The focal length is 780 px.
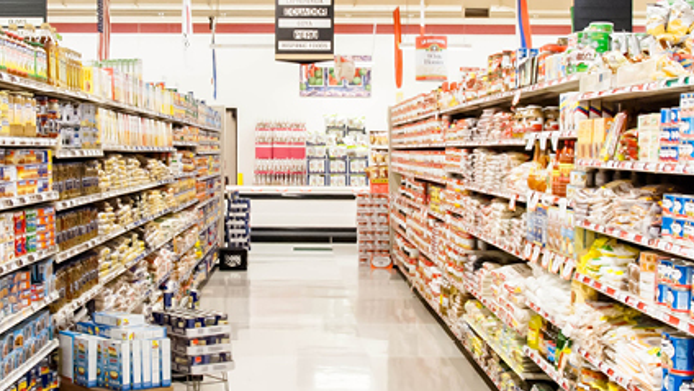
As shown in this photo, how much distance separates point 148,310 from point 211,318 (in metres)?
0.71

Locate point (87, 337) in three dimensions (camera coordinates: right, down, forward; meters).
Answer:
(-1.42, 0.78, 4.21)

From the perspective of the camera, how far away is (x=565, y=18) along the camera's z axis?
20709mm

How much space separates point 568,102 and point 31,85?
10.2 ft

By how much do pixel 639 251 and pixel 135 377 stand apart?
2.72 meters

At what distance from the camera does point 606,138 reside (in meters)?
4.27

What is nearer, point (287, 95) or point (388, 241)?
point (388, 241)

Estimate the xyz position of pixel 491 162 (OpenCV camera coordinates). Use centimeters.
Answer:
(120, -27, 663)

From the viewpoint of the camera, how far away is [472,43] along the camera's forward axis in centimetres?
1975

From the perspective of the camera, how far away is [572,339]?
185 inches

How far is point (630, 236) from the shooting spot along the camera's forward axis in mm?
3880

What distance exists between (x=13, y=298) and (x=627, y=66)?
3314 mm

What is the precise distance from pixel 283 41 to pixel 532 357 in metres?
5.94

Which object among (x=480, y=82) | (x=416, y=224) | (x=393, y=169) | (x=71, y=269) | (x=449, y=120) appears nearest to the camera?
(x=71, y=269)

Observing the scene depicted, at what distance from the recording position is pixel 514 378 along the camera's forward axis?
19.6 feet

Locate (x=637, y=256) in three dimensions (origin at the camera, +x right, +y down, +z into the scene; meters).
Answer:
(1.50, 0.31, 4.18)

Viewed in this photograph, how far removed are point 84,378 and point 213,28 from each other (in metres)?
14.3

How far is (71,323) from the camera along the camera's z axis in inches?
191

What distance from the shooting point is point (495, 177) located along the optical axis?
653 cm

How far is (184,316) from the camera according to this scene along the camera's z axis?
5.94 meters

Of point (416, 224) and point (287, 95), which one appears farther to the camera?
point (287, 95)

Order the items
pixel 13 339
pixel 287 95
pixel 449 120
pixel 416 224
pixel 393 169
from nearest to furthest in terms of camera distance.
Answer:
pixel 13 339
pixel 449 120
pixel 416 224
pixel 393 169
pixel 287 95

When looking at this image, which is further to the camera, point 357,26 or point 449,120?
point 357,26
